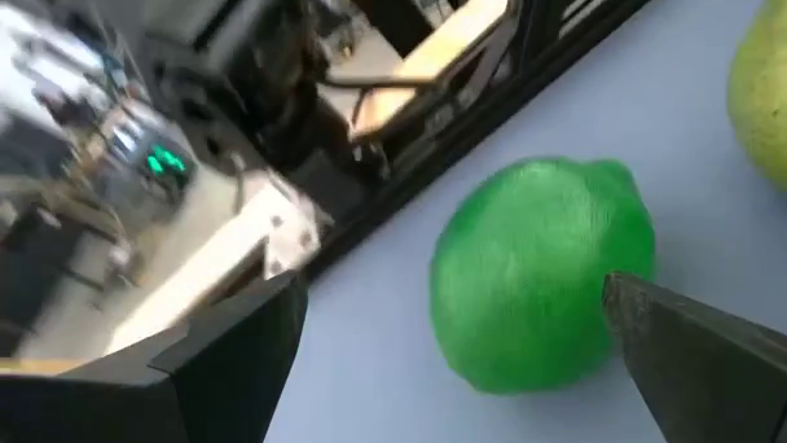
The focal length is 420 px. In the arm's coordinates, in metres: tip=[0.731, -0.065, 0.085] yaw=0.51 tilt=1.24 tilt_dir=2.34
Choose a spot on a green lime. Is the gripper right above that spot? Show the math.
Green lime: at (536, 289)
Spot straight below the gripper: (499, 331)
Offset right in the image ≈ 0.015 m
Offset up in the image ≈ 0.006 m
Image right, in the arm's axes = (cos(yaw), sin(yaw)) = (cos(0.51), sin(0.51)) = (0.873, 0.488)
Image up, in the arm's axes = (-sin(yaw), cos(yaw)) = (-0.488, 0.873)
Move = offset right × image right + offset up × image up = 0.015 × (0.873, 0.488) + 0.006 × (-0.488, 0.873) = (0.010, 0.013) m
New position = tip + move = (0.731, -0.065) + (0.010, 0.013) = (0.741, -0.052) m
Length of the move = √(0.010² + 0.013²) = 0.016 m
Lined up (within 0.02 m)? 0.016 < 0.02, so yes
